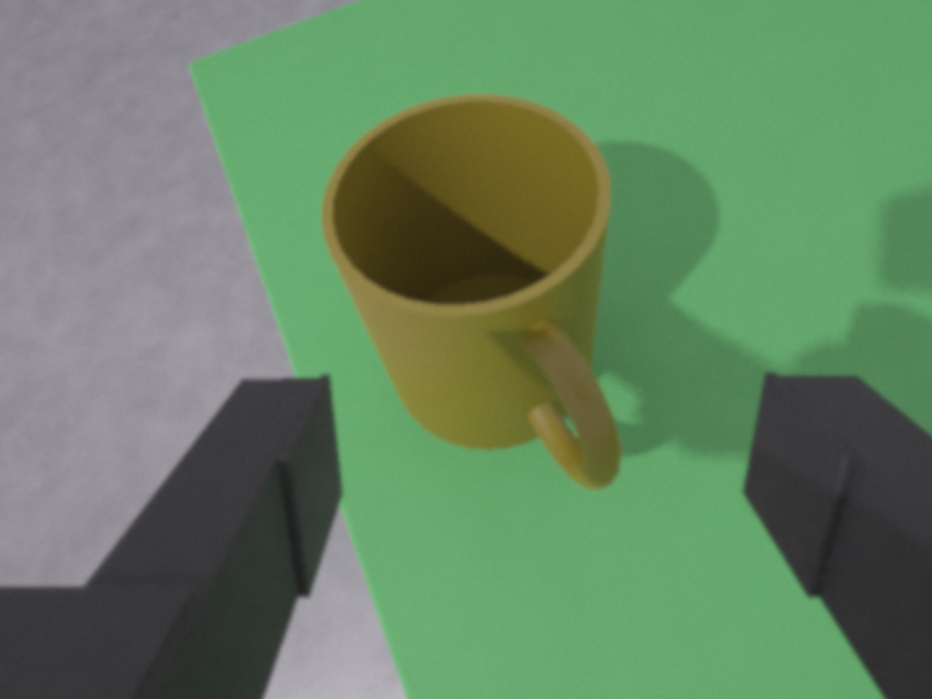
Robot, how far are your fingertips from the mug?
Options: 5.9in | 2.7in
5.9in
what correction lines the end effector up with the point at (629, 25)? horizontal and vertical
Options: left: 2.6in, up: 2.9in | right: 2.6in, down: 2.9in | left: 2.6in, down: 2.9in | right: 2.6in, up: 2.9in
right: 2.6in, up: 2.9in
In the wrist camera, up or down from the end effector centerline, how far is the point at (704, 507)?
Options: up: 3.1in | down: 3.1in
down: 3.1in
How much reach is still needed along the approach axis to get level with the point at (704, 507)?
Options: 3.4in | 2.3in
3.4in
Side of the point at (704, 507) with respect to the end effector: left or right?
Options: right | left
right
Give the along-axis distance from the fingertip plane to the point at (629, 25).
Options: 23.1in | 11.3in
11.3in
